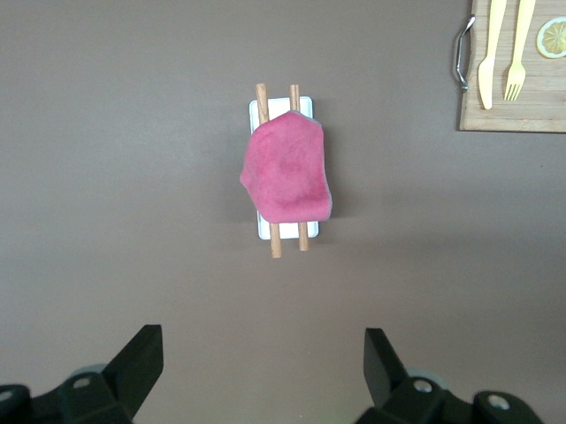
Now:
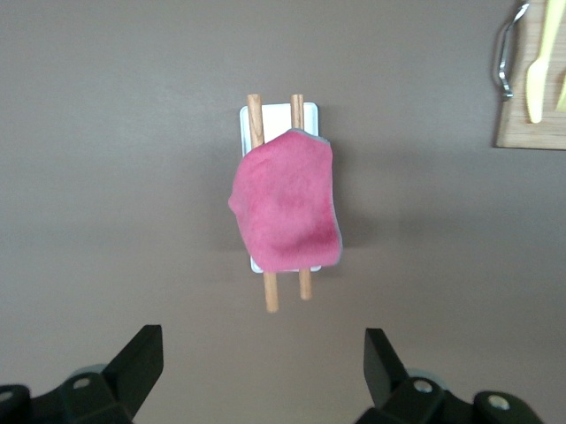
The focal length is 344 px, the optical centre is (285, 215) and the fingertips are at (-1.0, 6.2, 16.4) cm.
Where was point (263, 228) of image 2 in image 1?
[268, 186]
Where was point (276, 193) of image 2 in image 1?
[278, 159]
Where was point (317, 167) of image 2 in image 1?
[311, 142]
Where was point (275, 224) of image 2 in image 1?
[278, 184]
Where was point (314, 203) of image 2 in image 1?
[309, 171]
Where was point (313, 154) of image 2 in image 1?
[307, 130]
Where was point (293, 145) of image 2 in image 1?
[291, 122]
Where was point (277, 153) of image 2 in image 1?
[279, 127]
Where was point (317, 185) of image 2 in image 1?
[311, 157]
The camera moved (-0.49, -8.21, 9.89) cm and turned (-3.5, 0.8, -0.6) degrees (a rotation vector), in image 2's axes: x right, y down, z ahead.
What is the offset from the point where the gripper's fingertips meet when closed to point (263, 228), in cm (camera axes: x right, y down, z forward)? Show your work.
Same point in image 1: (268, 186)
Lens distortion: small
Without the rotation = (268, 186) rotated by (3.5, -0.8, 0.6) degrees = (263, 164)
Shift in y = 164 - 228 = -64 px
Pixels from centre = 164 - 215 = -51 px
Depth = (focal length × move down - pixels from centre × move ahead) / shift = (344 × (-8.21) - (-51) × 9.89) / (-64) = (-2824.24 - (-504.39)) / (-64) = -2319.85 / (-64) = 36.2 cm
Right of the camera = (x - centre x) × depth / focal length = (263 - 285) × 36.2 / 344 = -2.3 cm
Down from the camera = (y - centre y) × depth / focal length = (228 - 215) × 36.2 / 344 = 1.4 cm
Offset = (right, down, depth) - fingertips = (-2.3, 1.4, 36.2) - (-1.0, 6.2, 16.4) = (-1.3, -4.8, 19.8) cm
If I closed now, would that point be between the fingertips? no
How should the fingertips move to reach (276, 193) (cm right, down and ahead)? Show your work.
Same point in image 1: (278, 159)
Lens distortion: small
Without the rotation = (278, 159) rotated by (3.5, -0.8, 0.6) degrees = (274, 137)
Shift in y = 137 - 193 = -56 px
Pixels from centre = 137 - 215 = -78 px
Depth = (focal length × move down - pixels from centre × move ahead) / shift = (344 × (-8.21) - (-78) × 9.89) / (-56) = (-2824.24 - (-771.42)) / (-56) = -2052.82 / (-56) = 36.7 cm
Right of the camera = (x - centre x) × depth / focal length = (276 - 285) × 36.7 / 344 = -1.0 cm
Down from the camera = (y - centre y) × depth / focal length = (193 - 215) × 36.7 / 344 = -2.3 cm
Offset = (right, down, depth) - fingertips = (-1.0, -2.3, 36.7) - (-1.0, 6.2, 16.4) = (0.0, -8.5, 20.3) cm
If I closed now, would that point be between the fingertips? no
